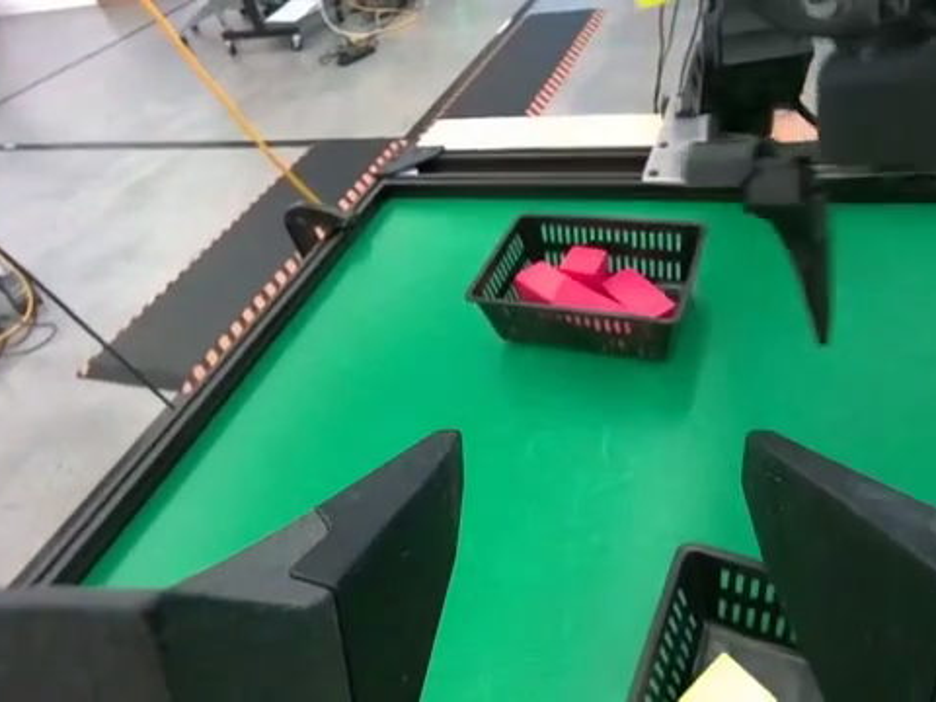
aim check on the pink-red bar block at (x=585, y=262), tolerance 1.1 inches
No
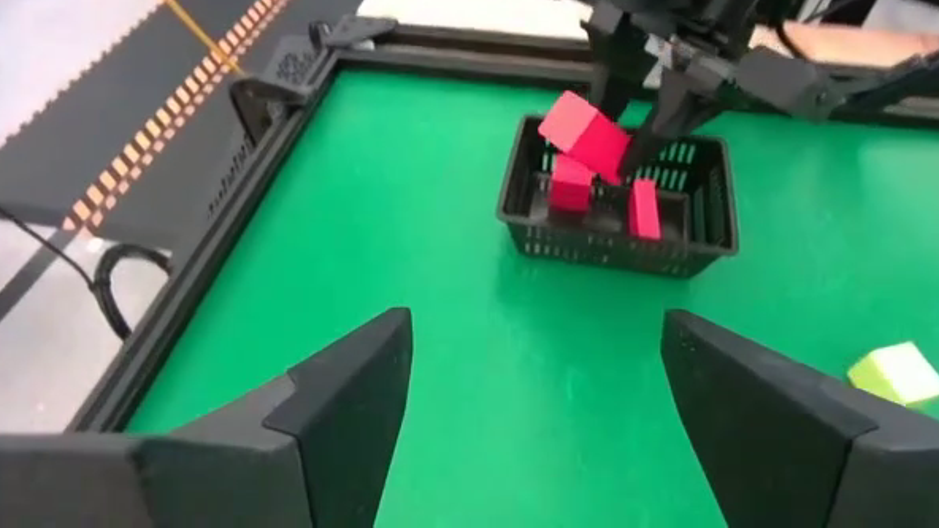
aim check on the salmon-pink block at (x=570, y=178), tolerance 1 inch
No
